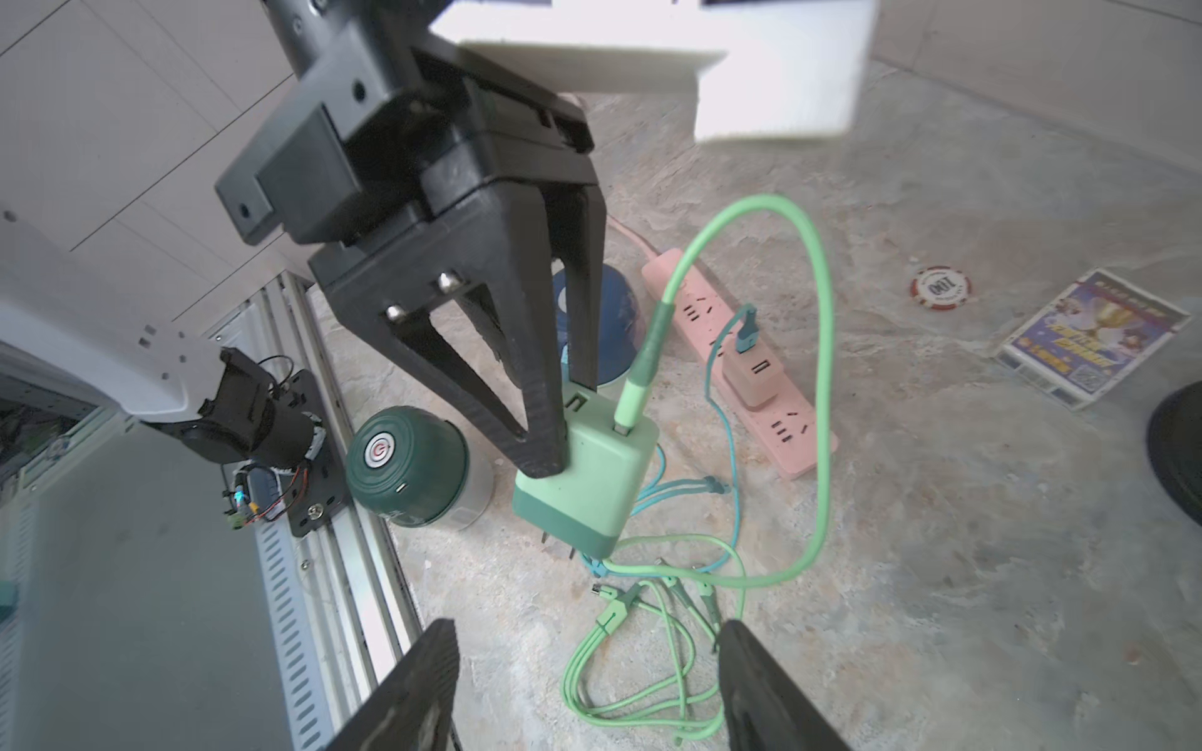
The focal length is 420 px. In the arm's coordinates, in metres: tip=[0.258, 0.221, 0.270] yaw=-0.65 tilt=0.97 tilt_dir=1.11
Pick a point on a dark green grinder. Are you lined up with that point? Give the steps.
Dark green grinder: at (407, 464)
Where the gripper would land if lowered straight down: (676, 637)
Error right in the picture ≈ -0.179 m
Error up in the picture ≈ 0.105 m
Picture right, in the arm's axes = (cos(yaw), sin(yaw)) = (cos(-0.65), sin(-0.65)) = (0.796, -0.605)
Picture up, in the arm's axes = (-sin(yaw), cos(yaw)) = (0.605, 0.796)
Move = error right * picture right + error up * picture up = -0.179 * (0.796, -0.605) + 0.105 * (0.605, 0.796) = (-0.079, 0.192) m
New position = tip + move = (0.258, 0.221) + (-0.079, 0.192) = (0.179, 0.413) m
Distance to move = sqrt((-0.079)^2 + 0.192^2) = 0.208 m
Lined up (within 0.02 m)? 0.208 >= 0.02, so no
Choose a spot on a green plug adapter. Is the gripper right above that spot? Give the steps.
Green plug adapter: at (585, 475)
Where the gripper would land if lowered straight down: (676, 637)
Error right in the picture ≈ -0.009 m
Error up in the picture ≈ 0.046 m
Picture right, in the arm's axes = (cos(yaw), sin(yaw)) = (cos(-0.65), sin(-0.65)) = (0.796, -0.605)
Picture up, in the arm's axes = (-sin(yaw), cos(yaw)) = (0.605, 0.796)
Move = error right * picture right + error up * picture up = -0.009 * (0.796, -0.605) + 0.046 * (0.605, 0.796) = (0.021, 0.042) m
New position = tip + move = (0.258, 0.221) + (0.021, 0.042) = (0.279, 0.263) m
Distance to move = sqrt(0.021^2 + 0.042^2) = 0.047 m
Lined up (within 0.02 m)? 0.047 >= 0.02, so no
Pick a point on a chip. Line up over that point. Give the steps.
Chip: at (941, 288)
Where the gripper would land if lowered straight down: (676, 637)
Error right in the picture ≈ 0.245 m
Error up in the picture ≈ 0.244 m
Picture right, in the arm's axes = (cos(yaw), sin(yaw)) = (cos(-0.65), sin(-0.65)) = (0.796, -0.605)
Picture up, in the arm's axes = (-sin(yaw), cos(yaw)) = (0.605, 0.796)
Move = error right * picture right + error up * picture up = 0.245 * (0.796, -0.605) + 0.244 * (0.605, 0.796) = (0.343, 0.046) m
New position = tip + move = (0.258, 0.221) + (0.343, 0.046) = (0.601, 0.267) m
Distance to move = sqrt(0.343^2 + 0.046^2) = 0.346 m
Lined up to begin with (within 0.02 m)? 0.346 >= 0.02, so no
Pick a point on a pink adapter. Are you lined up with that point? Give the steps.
Pink adapter: at (754, 377)
Where the gripper would land if lowered straight down: (676, 637)
Error right in the picture ≈ 0.076 m
Error up in the picture ≈ 0.152 m
Picture right, in the arm's axes = (cos(yaw), sin(yaw)) = (cos(-0.65), sin(-0.65)) = (0.796, -0.605)
Picture up, in the arm's axes = (-sin(yaw), cos(yaw)) = (0.605, 0.796)
Move = error right * picture right + error up * picture up = 0.076 * (0.796, -0.605) + 0.152 * (0.605, 0.796) = (0.152, 0.075) m
New position = tip + move = (0.258, 0.221) + (0.152, 0.075) = (0.410, 0.296) m
Distance to move = sqrt(0.152^2 + 0.075^2) = 0.169 m
Lined up (within 0.02 m)? 0.169 >= 0.02, so no
